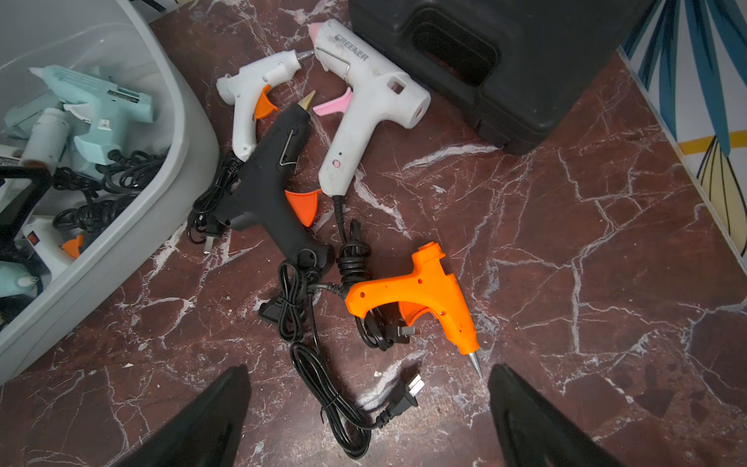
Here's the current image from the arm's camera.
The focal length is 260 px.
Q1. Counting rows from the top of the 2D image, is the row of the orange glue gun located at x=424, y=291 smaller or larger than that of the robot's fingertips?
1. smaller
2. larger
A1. 1.

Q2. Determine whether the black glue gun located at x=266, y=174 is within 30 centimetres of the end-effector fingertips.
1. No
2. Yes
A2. 2.

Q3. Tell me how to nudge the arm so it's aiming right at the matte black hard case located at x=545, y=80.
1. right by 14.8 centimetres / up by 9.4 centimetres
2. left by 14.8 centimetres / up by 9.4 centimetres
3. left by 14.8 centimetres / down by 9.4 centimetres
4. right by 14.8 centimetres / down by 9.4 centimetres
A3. 1.

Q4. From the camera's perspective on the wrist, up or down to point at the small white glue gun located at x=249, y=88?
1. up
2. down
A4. 1.

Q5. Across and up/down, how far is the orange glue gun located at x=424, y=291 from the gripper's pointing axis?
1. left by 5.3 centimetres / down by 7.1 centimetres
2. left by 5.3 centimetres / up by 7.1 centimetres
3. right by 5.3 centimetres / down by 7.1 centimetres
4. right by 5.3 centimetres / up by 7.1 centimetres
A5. 3.

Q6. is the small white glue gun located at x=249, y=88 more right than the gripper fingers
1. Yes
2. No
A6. 2.

